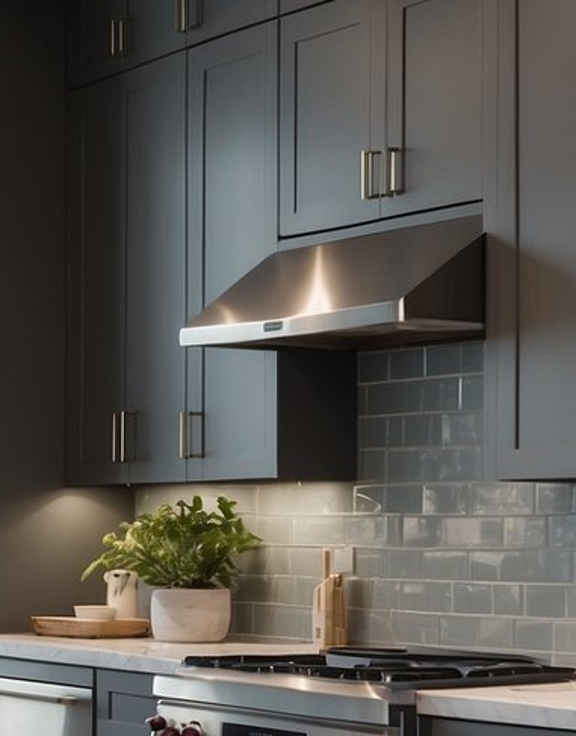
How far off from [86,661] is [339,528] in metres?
0.76

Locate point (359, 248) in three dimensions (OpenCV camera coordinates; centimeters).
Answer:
(16, -27, 438)

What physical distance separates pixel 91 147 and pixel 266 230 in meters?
0.89

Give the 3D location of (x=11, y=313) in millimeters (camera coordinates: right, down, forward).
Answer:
(-796, -157, 5372)

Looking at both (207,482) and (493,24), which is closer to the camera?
(493,24)

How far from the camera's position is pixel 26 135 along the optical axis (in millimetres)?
5450

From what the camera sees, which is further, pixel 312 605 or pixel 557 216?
pixel 312 605

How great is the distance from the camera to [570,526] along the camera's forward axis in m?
4.26

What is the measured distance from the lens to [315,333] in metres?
4.27

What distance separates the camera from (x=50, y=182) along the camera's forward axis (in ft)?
18.0

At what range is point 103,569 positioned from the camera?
5415 millimetres

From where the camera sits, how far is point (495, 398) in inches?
160

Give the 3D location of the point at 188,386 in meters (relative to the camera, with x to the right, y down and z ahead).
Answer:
(-0.27, 0.05, 4.99)

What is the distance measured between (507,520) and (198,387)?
974mm

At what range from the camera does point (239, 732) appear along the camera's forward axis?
407 cm

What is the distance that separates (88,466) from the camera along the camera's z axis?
5.34m

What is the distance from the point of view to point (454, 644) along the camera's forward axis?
4534 millimetres

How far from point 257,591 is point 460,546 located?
0.80 metres

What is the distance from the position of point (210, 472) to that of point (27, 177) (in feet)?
3.75

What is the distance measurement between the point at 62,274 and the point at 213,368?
79cm
